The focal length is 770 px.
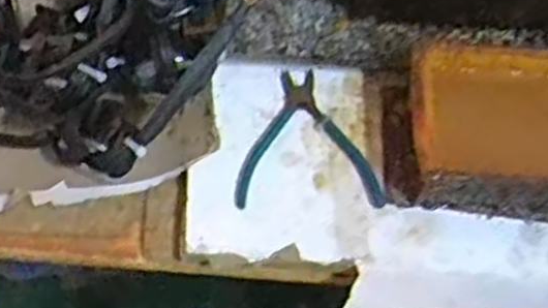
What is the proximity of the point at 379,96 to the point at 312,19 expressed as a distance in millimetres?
112

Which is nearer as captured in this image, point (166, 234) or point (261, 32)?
point (166, 234)

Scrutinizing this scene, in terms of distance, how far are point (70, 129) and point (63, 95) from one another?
3.5 centimetres

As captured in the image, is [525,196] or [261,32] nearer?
[525,196]

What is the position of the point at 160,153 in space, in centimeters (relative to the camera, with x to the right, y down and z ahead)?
(-10.5, 0.0, 70.5)

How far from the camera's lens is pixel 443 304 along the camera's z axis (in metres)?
0.627

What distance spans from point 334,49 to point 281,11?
68 millimetres

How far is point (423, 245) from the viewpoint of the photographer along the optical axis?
66.8 cm

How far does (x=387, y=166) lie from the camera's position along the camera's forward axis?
69.3 centimetres

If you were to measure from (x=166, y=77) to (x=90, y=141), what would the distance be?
8.6cm

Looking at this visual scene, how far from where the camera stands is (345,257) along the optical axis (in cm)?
64.1

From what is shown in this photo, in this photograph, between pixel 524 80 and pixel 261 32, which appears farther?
pixel 261 32

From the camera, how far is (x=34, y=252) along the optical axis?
0.665m

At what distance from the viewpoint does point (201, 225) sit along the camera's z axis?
65.7 centimetres

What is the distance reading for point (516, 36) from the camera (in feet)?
2.590

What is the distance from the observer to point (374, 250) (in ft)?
2.158

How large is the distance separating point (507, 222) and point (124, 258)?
34.0 cm

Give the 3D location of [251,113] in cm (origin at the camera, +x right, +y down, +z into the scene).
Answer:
(-2.1, -3.7, 70.7)

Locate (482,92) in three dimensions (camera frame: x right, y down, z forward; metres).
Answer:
(0.192, -0.056, 0.725)

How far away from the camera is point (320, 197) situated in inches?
26.94

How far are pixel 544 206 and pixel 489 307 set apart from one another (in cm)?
11.8
